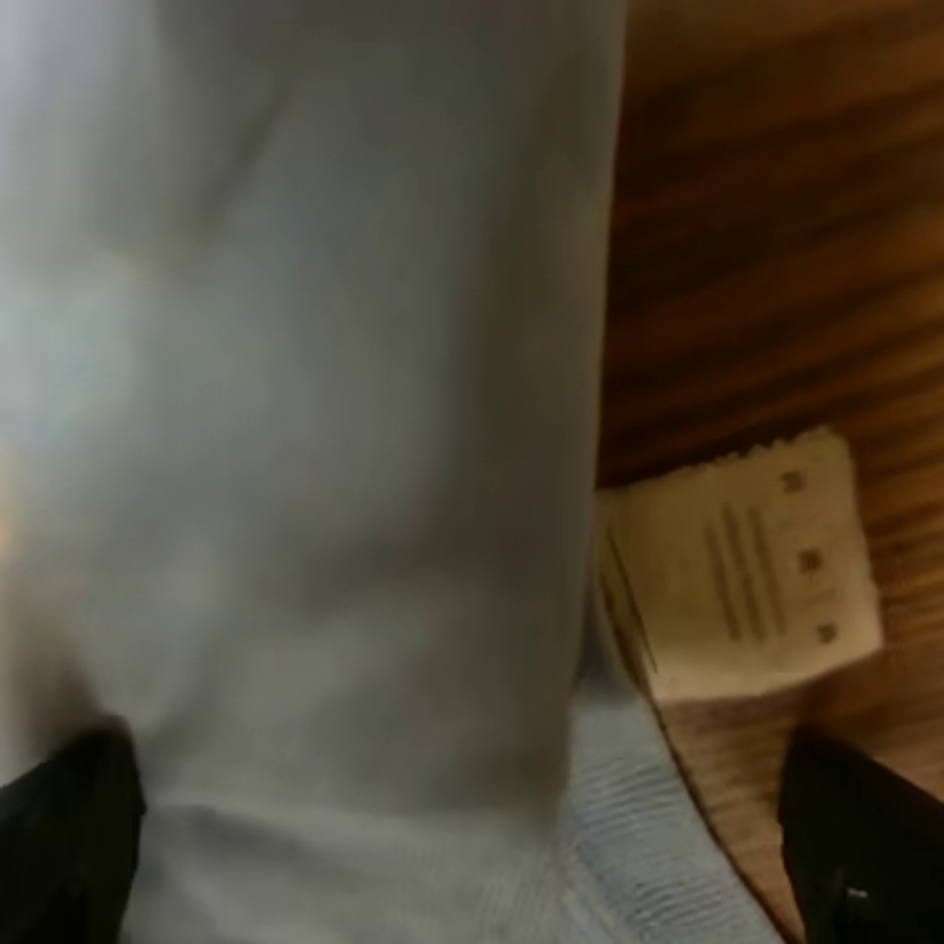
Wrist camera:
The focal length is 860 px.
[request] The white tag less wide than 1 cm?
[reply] No.
